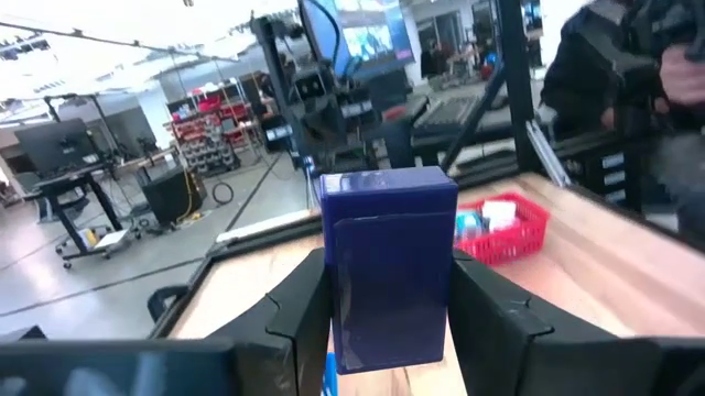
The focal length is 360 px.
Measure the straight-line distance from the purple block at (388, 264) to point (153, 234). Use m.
4.59m
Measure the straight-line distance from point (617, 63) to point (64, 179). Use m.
4.14m
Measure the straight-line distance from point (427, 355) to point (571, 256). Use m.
0.45m
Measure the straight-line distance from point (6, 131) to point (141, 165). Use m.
1.50m
